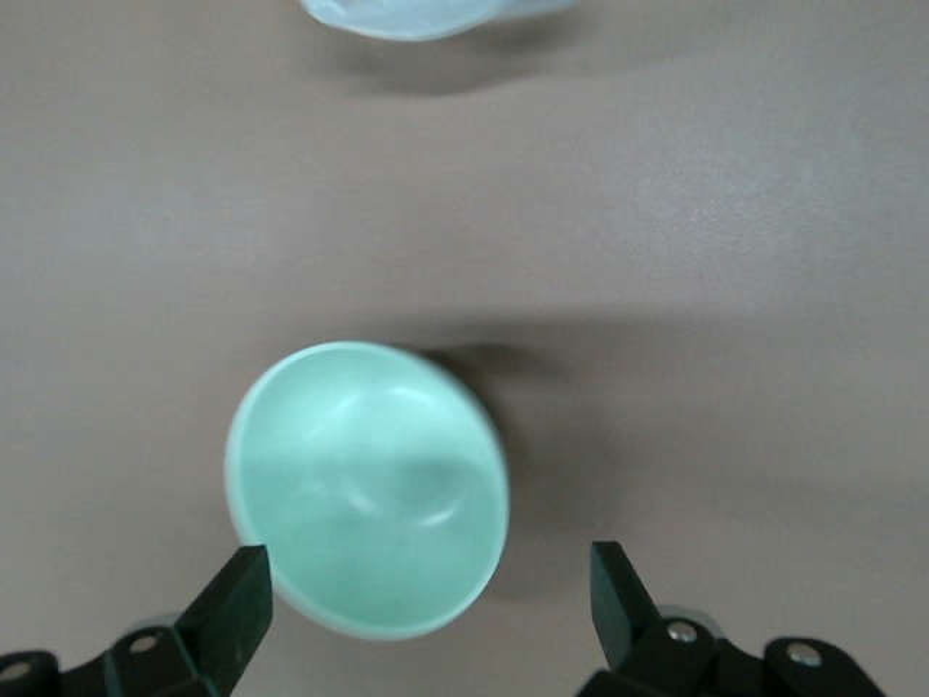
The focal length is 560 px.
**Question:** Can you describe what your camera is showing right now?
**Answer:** A mint-green, round, open container sits on a plain greyish-beige surface near two black gripper fingers, with part of a pale blue object at the top edge.

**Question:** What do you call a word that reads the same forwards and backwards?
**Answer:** A palindrome

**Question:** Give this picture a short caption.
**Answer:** Mint-green bowl near a black gripper

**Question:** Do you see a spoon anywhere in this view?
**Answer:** No, there's no spoon.

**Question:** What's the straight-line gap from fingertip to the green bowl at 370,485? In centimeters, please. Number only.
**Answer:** 13.9

